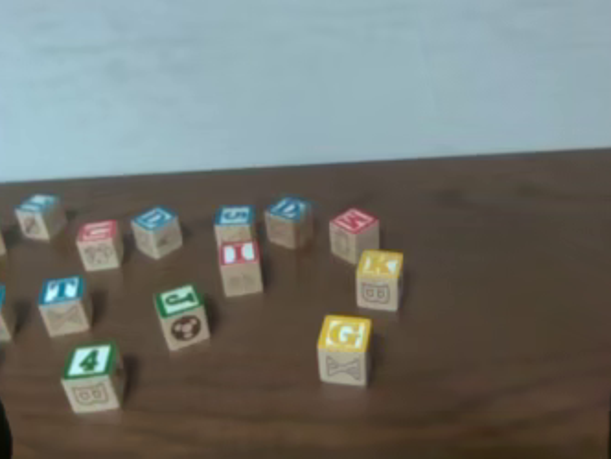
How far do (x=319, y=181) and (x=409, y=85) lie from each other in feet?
0.430

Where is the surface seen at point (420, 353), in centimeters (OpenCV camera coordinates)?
(7.5, 8.1, 39.8)

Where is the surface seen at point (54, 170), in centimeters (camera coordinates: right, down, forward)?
(-27.7, -6.5, 64.9)

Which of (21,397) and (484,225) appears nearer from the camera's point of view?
(21,397)

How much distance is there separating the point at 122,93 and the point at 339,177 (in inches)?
9.33

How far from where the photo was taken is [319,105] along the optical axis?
0.606 meters

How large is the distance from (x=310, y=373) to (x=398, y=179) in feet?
0.870

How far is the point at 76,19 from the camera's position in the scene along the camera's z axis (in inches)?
21.99

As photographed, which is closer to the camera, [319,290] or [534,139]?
[319,290]

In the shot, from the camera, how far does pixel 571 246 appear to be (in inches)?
19.05

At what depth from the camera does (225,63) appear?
0.582m

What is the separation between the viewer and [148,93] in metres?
0.599

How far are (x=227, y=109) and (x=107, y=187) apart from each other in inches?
5.99

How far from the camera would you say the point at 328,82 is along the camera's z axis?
592 mm

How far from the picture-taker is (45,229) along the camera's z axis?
0.541 metres

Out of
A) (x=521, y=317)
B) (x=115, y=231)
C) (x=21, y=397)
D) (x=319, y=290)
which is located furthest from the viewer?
(x=115, y=231)

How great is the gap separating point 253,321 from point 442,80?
0.317m

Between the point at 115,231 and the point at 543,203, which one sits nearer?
the point at 115,231

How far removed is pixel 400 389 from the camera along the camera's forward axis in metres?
0.374

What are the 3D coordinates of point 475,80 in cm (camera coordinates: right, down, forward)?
(16.8, -14.8, 59.0)

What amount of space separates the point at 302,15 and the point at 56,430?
1.331ft

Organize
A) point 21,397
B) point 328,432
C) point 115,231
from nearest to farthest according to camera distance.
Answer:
point 328,432
point 21,397
point 115,231

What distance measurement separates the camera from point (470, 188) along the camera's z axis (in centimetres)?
57.1
